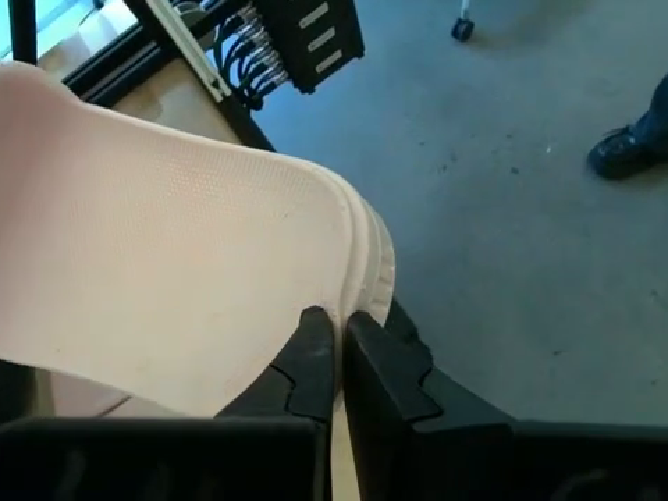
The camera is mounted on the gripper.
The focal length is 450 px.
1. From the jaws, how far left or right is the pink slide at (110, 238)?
left: 3in
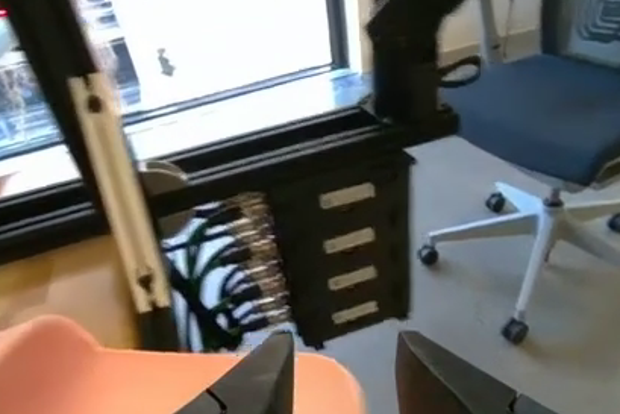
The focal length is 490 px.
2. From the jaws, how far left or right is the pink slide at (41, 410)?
left: 4in
